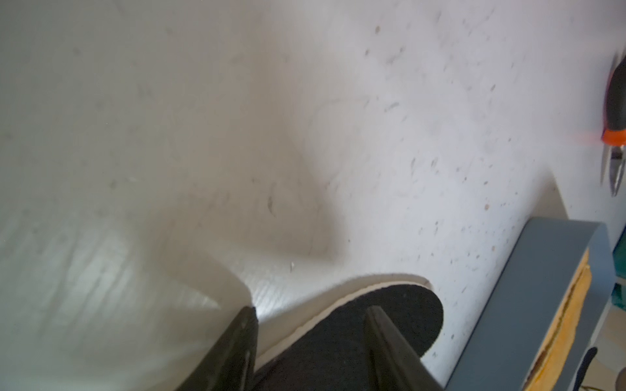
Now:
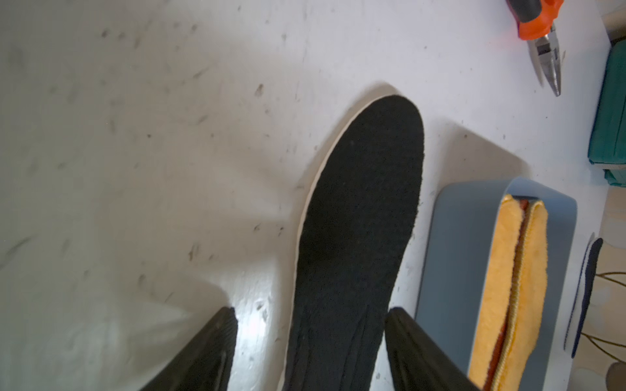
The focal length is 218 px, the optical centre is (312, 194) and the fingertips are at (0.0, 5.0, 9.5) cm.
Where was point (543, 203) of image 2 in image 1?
[590, 269]
